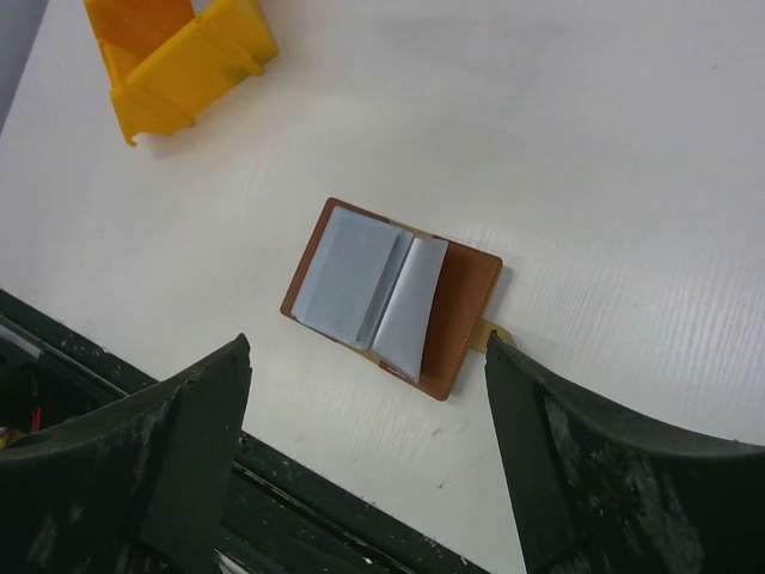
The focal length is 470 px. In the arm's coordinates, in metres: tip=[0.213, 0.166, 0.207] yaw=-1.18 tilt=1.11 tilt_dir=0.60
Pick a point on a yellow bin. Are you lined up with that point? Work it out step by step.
Yellow bin: pixel (171, 59)
Going straight down, the gripper lands at: (484, 367)
Error right in the image ≈ -0.230 m
Error up in the image ≈ 0.255 m
Image right, in the arm's axes = (cos(yaw), sin(yaw)) = (cos(-1.18), sin(-1.18)) = (0.381, -0.925)
Image up, in the arm's axes = (-sin(yaw), cos(yaw)) = (0.925, 0.381)
Move = error right × image right + error up × image up = -0.230 × (0.381, -0.925) + 0.255 × (0.925, 0.381) = (0.148, 0.310) m
New position = tip + move = (0.213, 0.166) + (0.148, 0.310) = (0.361, 0.476) m
Length of the move = √(0.148² + 0.310²) = 0.344 m
Lined up (within 0.02 m)? 0.344 ≥ 0.02, so no
